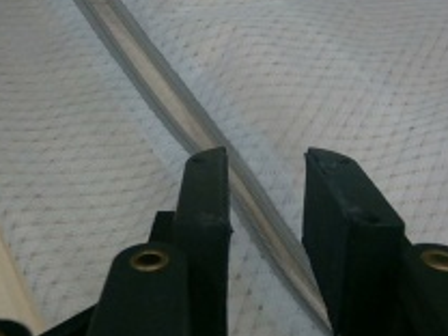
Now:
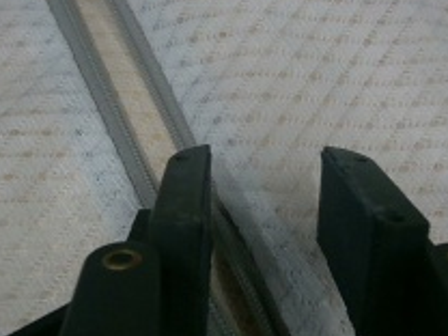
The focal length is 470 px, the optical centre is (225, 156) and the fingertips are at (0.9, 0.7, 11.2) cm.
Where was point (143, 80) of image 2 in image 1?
[174, 92]
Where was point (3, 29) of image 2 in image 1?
[77, 57]
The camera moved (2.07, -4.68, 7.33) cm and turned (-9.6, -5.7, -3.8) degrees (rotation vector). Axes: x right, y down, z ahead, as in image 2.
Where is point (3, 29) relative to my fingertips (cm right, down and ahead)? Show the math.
Match in image 1: (77, 57)
Lens distortion: small
With the camera's turn undone = (77, 57) rotated by (9.6, 5.7, 3.8) degrees = (130, -34)
Shift in x = 130 - 3 = 127 px
Pixels from centre = 130 - 225 = -95 px
Depth = (focal length * move right - pixels from centre * move ahead) / shift = (470 * 2.07 - (-95) * 7.33) / 127 = (972.9 - (-696.35)) / 127 = 1669.25 / 127 = 13.1 cm
Right of the camera = (x - centre x) * depth / focal length = (3 - 225) * 13.1 / 470 = -6.2 cm
Down from the camera = (y - centre y) * depth / focal length = (29 - 156) * 13.1 / 470 = -3.5 cm
From the fingertips = (right, down, depth) - fingertips = (-6.2, -3.5, 13.1) - (0.9, 0.7, 11.2) = (-7.1, -4.2, 1.9) cm
Is that point where the fingertips would close? no
